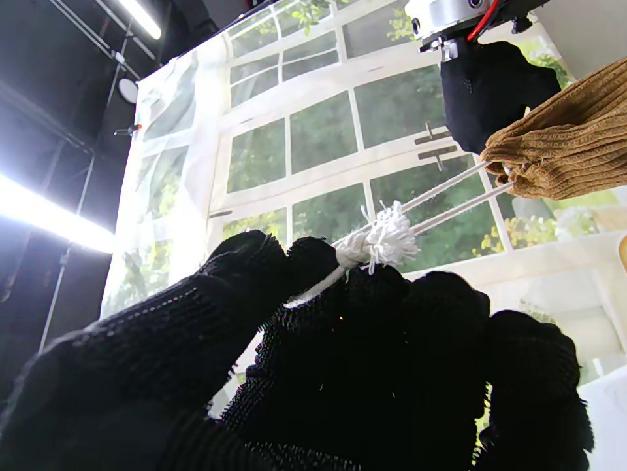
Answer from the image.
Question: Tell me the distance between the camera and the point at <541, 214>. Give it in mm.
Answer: I'd say 574 millimetres.

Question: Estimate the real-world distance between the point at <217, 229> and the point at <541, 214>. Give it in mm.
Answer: Around 612 millimetres.

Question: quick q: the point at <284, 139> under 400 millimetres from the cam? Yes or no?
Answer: no

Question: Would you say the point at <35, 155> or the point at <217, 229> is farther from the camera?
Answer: The point at <35, 155> lies farther out.

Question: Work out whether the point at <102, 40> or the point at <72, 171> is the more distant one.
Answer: The more distant is the point at <102, 40>.

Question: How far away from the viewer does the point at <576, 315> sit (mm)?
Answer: Looks like 501 millimetres.

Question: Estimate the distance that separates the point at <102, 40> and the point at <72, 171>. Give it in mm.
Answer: Just about 1106 millimetres.

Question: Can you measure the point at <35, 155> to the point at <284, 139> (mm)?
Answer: Estimated: 2131 millimetres.

